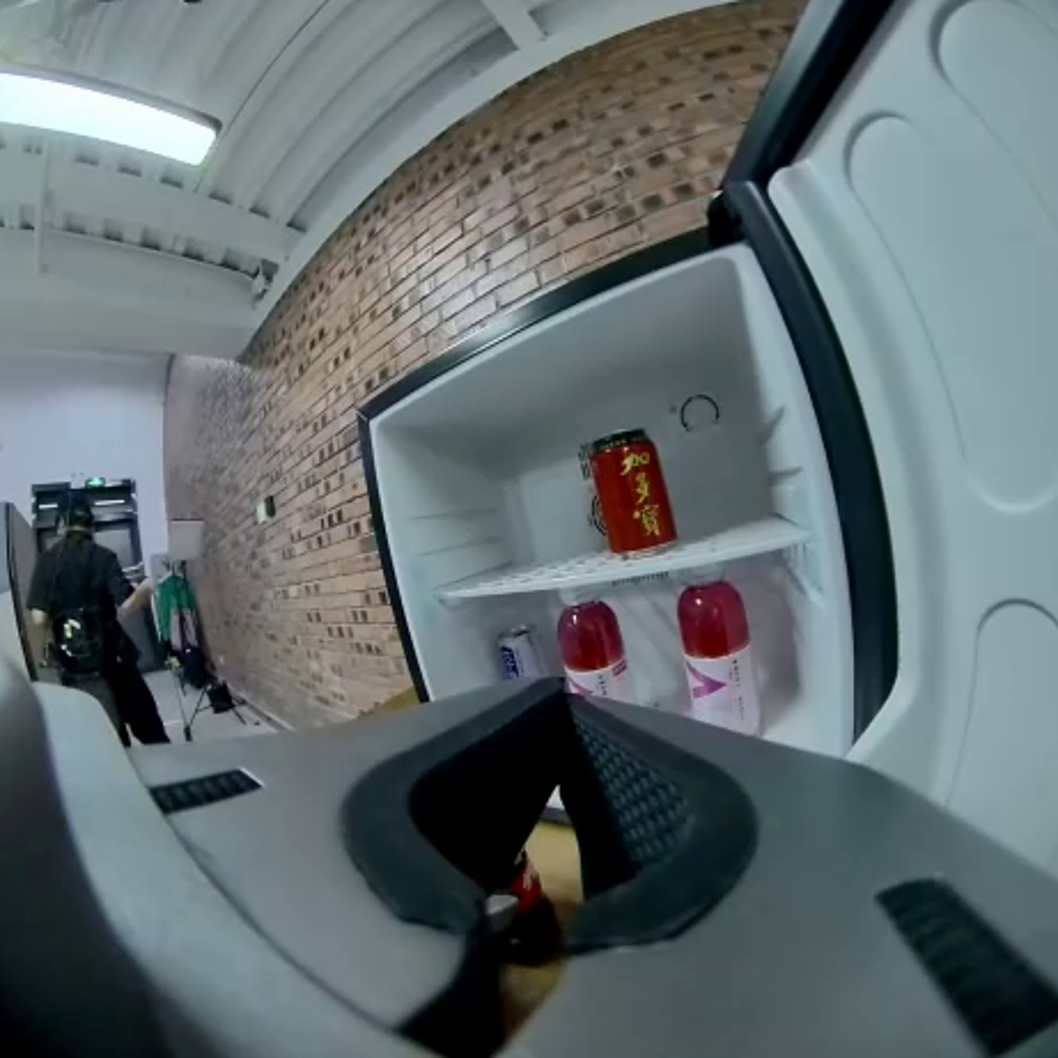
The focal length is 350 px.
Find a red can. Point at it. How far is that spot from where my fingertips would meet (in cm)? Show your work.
Where the fingertips would meet: at (556, 678), depth ≈ 10.7 cm
Red can: at (625, 457), depth ≈ 30.1 cm
Forward = object depth − fingertip depth = 30.1 − 10.7 = 19.4 cm
Right of the fingertips ≈ 4.9 cm
Down from the fingertips ≈ -10.4 cm
Total distance = √(forward² + right² + down²) = √(19.4² + 4.9² + (-10.4)²) = 22.6 cm
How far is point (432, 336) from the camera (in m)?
0.792
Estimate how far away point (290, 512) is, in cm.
119.0
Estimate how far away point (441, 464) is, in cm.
40.5
